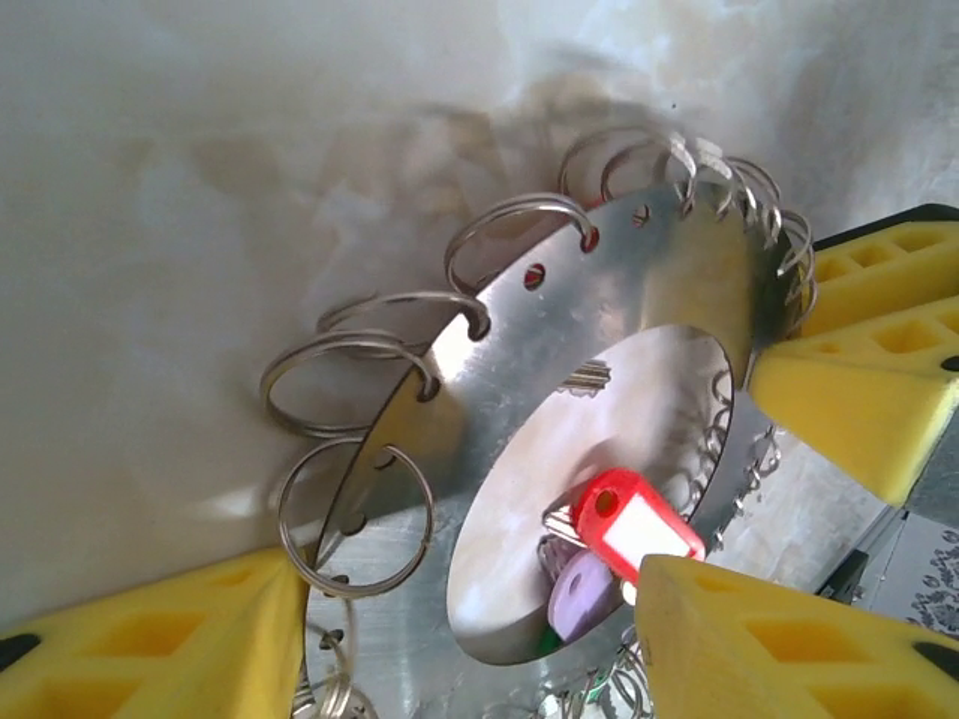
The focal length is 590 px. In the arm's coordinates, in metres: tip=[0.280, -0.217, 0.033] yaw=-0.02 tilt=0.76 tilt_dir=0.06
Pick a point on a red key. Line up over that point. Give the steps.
Red key: at (624, 520)
Where the gripper would land: (424, 541)
Gap right in the image ≈ 0.057 m
Gap up in the image ≈ -0.023 m (measured in the arm's xy plane; from this camera angle, the point appears above the landing spot)
Image right, in the arm's axes = (cos(yaw), sin(yaw)) = (cos(-0.02), sin(-0.02)) = (1.000, -0.020)
Image up, in the arm's axes = (-sin(yaw), cos(yaw)) = (0.020, 1.000)
Move = gap right × image right + gap up × image up = 0.057 × (1.000, -0.020) + (-0.023) × (0.020, 1.000) = (0.057, -0.024) m
Goal = tip + move = (0.280, -0.217) + (0.057, -0.024) = (0.337, -0.241) m
Length of the move = √(0.057² + (-0.024)²) = 0.062 m
Lined up already (within 0.02 m)? 0.062 ≥ 0.02, so no
